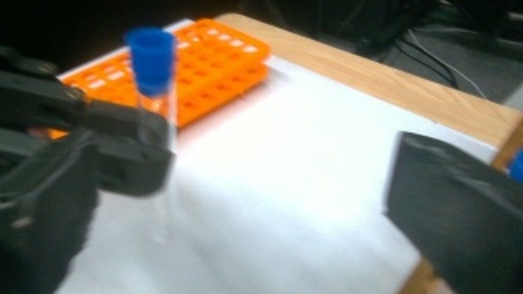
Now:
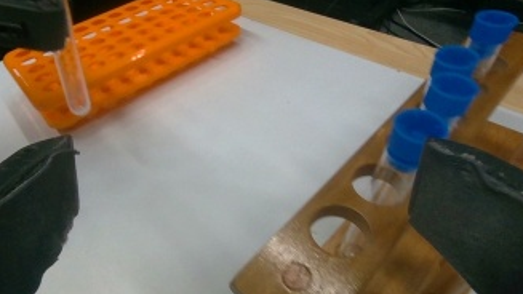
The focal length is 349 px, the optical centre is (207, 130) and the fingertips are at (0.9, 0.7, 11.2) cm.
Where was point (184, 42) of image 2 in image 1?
[214, 84]
